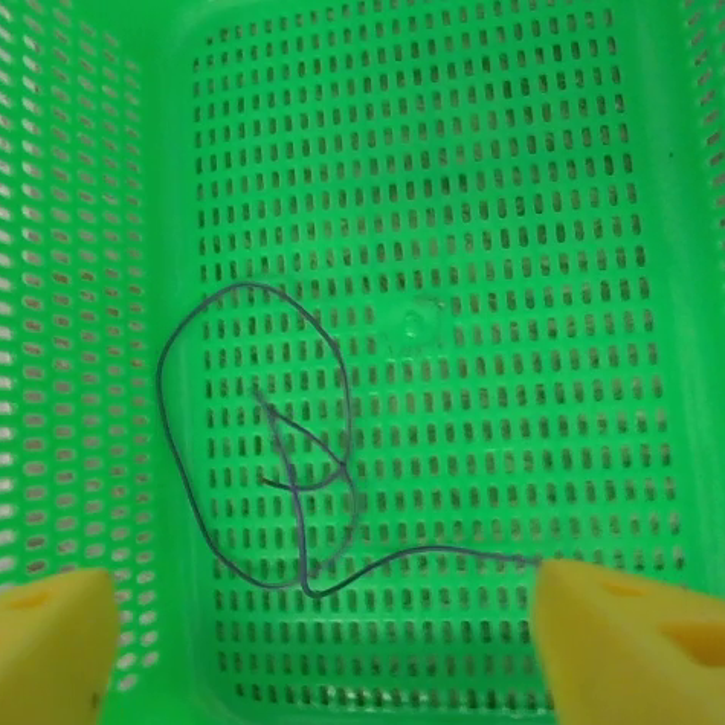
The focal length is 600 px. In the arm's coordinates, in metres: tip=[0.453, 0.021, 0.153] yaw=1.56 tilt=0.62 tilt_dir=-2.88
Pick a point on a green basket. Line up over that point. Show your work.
Green basket: pixel (531, 202)
Where the gripper would land: (389, 514)
Gap right in the picture ~ 0.057 m
Gap up in the picture ~ 0.114 m
Picture right, in the arm's axes = (cos(yaw), sin(yaw)) = (cos(1.56), sin(1.56)) = (0.011, 1.000)
Picture up, in the arm's axes = (-sin(yaw), cos(yaw)) = (-1.000, 0.011)
Move = gap right * picture right + gap up * picture up = 0.057 * (0.011, 1.000) + 0.114 * (-1.000, 0.011) = (-0.113, 0.058) m
Target = tip + move = (0.453, 0.021) + (-0.113, 0.058) = (0.340, 0.079) m
Distance to move = sqrt((-0.113)**2 + 0.058**2) = 0.127 m
Lined up already (within 0.02 m)? 0.127 >= 0.02, so no
